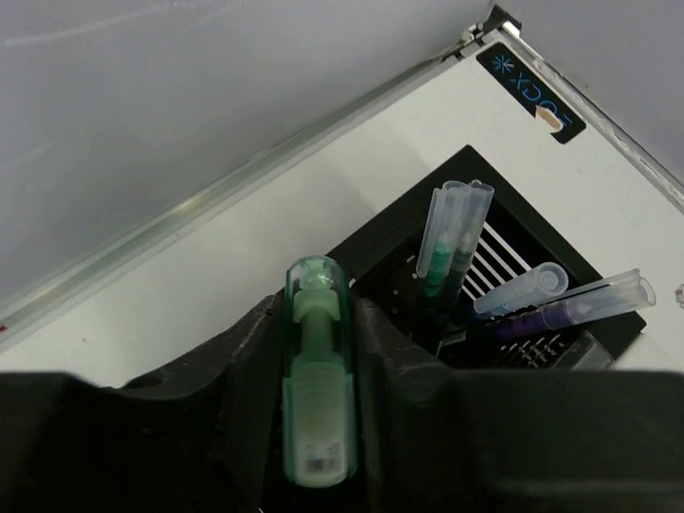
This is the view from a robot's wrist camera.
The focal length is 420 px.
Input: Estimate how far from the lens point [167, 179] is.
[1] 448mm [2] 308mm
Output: 2
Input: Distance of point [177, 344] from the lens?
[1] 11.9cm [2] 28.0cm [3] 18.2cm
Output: 2
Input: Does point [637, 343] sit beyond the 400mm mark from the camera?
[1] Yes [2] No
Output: 2
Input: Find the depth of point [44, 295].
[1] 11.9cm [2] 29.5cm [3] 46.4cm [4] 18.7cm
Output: 2
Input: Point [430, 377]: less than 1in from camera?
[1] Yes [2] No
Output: 2
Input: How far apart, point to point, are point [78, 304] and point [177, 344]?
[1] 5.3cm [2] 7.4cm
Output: 2
